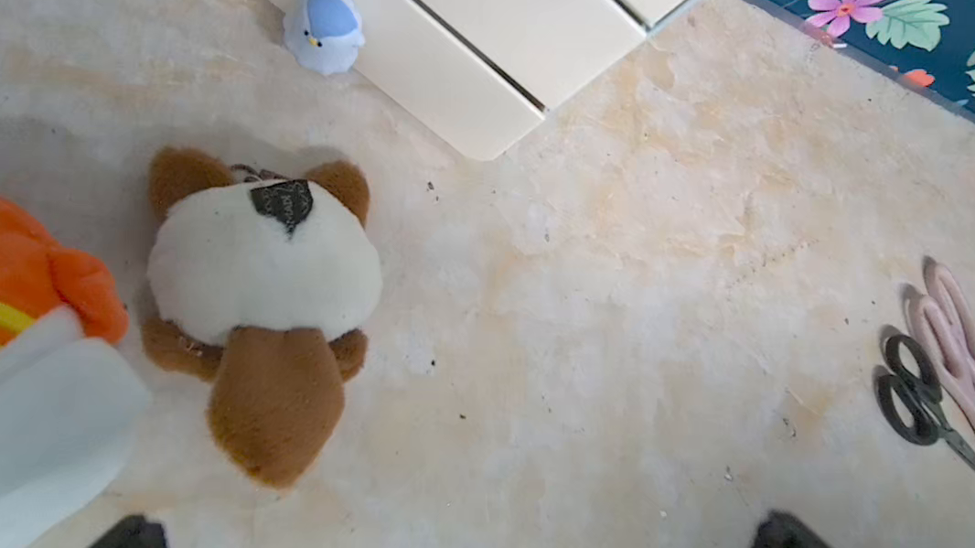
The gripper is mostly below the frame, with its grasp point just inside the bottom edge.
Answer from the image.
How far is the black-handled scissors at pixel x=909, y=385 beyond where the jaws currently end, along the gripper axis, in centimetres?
22.5 cm.
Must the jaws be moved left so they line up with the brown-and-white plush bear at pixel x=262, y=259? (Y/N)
Y.
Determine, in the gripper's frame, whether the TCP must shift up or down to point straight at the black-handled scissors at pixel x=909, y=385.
Down.
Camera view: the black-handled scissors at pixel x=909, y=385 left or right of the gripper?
Right.
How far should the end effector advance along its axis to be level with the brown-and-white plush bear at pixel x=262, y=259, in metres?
0.098 m.
